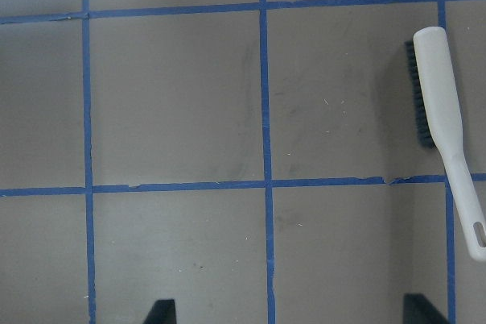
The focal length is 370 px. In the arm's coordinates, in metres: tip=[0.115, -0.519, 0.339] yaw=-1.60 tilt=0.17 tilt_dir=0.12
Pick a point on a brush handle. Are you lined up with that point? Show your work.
Brush handle: pixel (478, 239)
Spot straight below the gripper: (277, 230)
Error right in the image ≈ 0.216 m
Error up in the image ≈ -0.006 m
Image right, in the arm's axes = (cos(yaw), sin(yaw)) = (cos(-1.60), sin(-1.60)) = (-0.029, -1.000)
Image up, in the arm's axes = (-sin(yaw), cos(yaw)) = (1.000, -0.029)
Move = error right × image right + error up × image up = 0.216 × (-0.029, -1.000) + (-0.006) × (1.000, -0.029) = (-0.012, -0.216) m
Target = tip + move = (0.115, -0.519) + (-0.012, -0.216) = (0.103, -0.735) m
Distance to move = √((-0.012)² + (-0.216)²) = 0.216 m
Lined up (within 0.02 m)? 0.216 ≥ 0.02, so no
